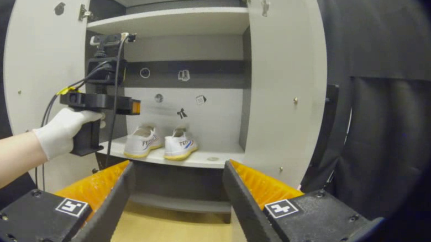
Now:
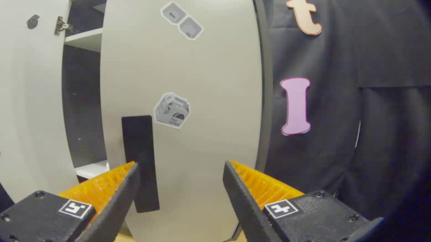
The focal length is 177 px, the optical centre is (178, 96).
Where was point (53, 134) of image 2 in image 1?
hidden
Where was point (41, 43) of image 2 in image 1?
[66, 28]
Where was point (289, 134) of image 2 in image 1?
hidden
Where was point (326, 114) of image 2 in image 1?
hidden
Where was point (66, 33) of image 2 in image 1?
[88, 20]
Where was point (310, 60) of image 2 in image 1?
hidden
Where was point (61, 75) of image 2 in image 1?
[84, 58]
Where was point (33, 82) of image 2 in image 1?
[61, 64]
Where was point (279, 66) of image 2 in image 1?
hidden
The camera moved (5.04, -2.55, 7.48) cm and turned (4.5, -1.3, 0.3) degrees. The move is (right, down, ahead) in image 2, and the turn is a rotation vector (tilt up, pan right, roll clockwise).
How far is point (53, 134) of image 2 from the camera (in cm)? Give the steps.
In image 1: hidden, so can't triangulate
Depth ≈ 37.8 cm
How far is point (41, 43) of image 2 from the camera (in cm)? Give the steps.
In image 1: (66, 28)
Lens distortion: too large to triangulate
Depth ≈ 32.8 cm
